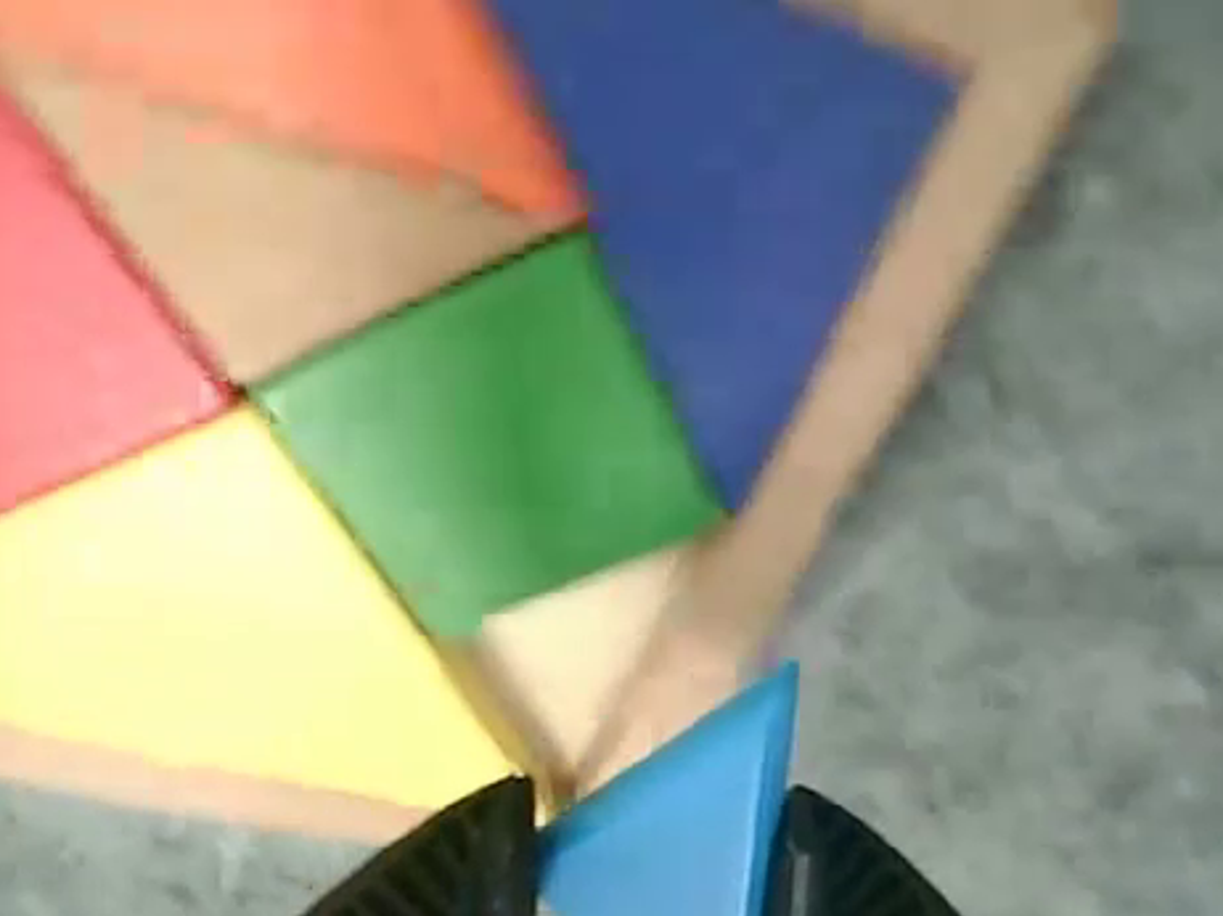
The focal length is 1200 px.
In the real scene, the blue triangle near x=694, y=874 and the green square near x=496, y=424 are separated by 5 centimetres, point to point.
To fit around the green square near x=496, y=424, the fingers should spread 4 centimetres.
